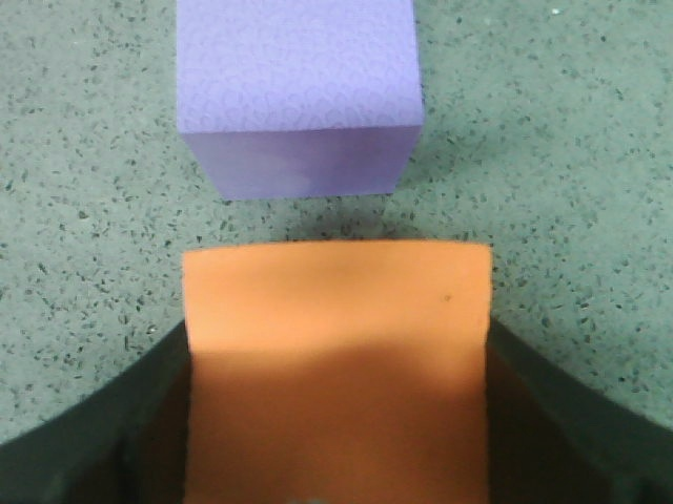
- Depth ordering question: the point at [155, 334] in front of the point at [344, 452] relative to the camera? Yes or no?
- no
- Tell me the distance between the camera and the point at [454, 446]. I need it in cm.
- 10 centimetres
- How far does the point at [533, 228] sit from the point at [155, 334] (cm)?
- 13 centimetres
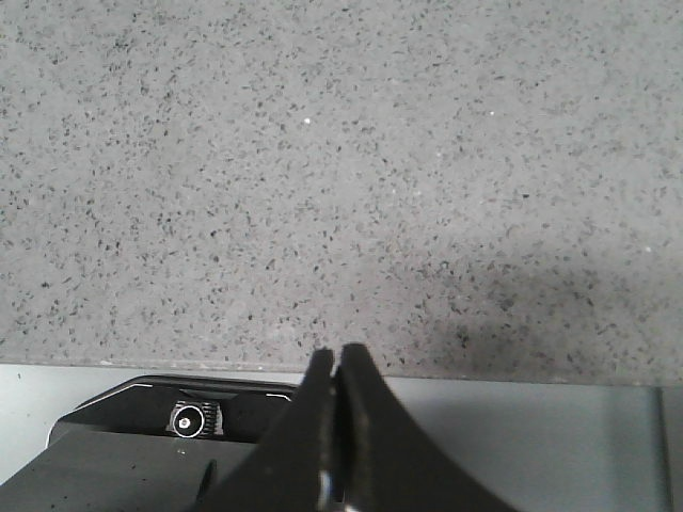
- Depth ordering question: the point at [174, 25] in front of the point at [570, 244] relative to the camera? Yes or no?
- no
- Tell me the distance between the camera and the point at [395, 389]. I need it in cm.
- 21 centimetres
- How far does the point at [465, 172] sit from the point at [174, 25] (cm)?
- 15 centimetres
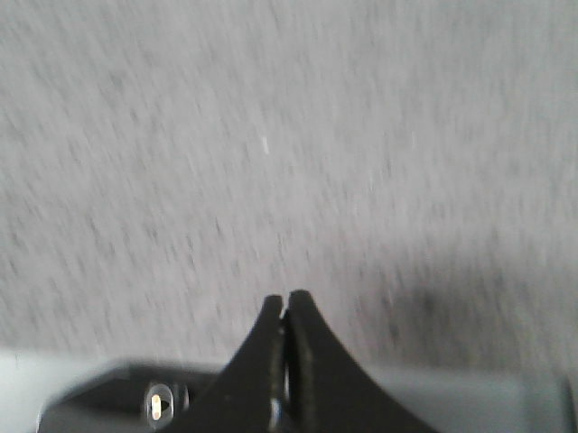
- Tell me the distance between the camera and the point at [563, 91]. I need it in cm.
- 25 centimetres
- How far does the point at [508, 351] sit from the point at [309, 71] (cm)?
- 18 centimetres
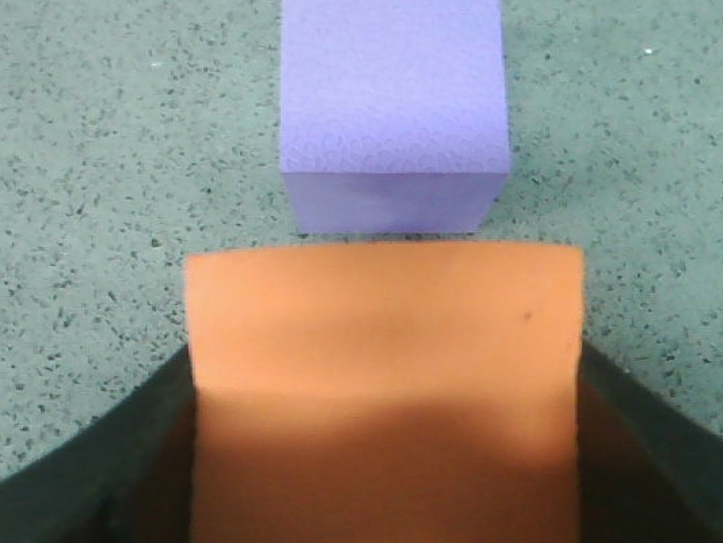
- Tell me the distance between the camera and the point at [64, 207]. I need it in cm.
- 23 centimetres
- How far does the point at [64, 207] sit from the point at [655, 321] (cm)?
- 20 centimetres
